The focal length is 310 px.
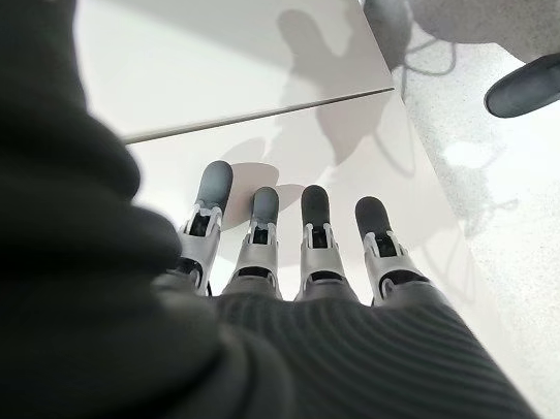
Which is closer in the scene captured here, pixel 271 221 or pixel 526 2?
pixel 271 221

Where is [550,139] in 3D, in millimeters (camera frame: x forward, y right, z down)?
(442, 384, -100)

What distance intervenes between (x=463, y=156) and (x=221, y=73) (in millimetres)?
461

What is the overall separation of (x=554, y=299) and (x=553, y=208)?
0.155 m

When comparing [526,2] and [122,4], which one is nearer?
[122,4]

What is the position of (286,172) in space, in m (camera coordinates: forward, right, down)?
(0.193, 0.004, -0.023)

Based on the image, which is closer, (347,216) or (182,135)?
(182,135)

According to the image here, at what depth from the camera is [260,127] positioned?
0.188 metres

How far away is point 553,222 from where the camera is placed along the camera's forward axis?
47.1 cm

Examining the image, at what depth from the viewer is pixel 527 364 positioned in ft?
1.819

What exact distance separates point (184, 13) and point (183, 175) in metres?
0.097

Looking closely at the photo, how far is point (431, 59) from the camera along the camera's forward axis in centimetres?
47.8

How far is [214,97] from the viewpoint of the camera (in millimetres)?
165

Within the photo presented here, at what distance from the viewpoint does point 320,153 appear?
232 mm

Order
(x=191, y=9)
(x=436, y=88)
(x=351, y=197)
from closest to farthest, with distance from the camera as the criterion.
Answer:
1. (x=191, y=9)
2. (x=351, y=197)
3. (x=436, y=88)

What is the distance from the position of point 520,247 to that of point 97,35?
2.006 feet

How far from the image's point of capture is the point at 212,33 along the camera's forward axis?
7.03 inches

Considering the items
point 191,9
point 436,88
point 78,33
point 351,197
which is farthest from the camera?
point 436,88

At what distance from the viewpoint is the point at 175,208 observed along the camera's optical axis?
0.128 metres

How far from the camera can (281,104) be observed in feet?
0.691

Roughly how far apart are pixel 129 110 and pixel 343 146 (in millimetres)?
180

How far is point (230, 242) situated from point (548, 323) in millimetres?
622

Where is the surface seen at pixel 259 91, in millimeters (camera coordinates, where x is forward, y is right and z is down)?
(197, -13, -77)
